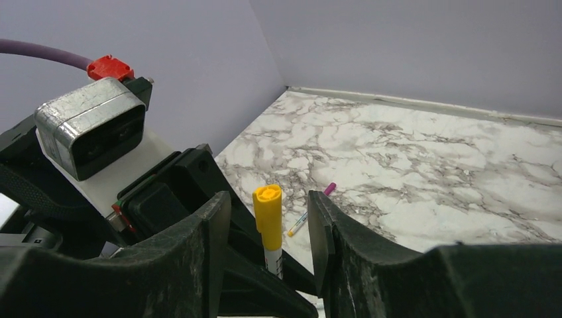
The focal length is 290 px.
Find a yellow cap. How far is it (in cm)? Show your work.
Pixel: (266, 195)
Endpoints: (255, 217), (281, 217)
Apparent span = 281 - 255 = 26 px
Actual span ≈ 1.2 cm
Depth = focal length × actual span / apparent span = 290 × 1.2 / 26 = 13.4 cm
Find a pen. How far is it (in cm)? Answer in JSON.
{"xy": [299, 221], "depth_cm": 55.9}
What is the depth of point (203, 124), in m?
0.825
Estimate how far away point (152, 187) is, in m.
0.160
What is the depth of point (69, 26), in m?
0.563
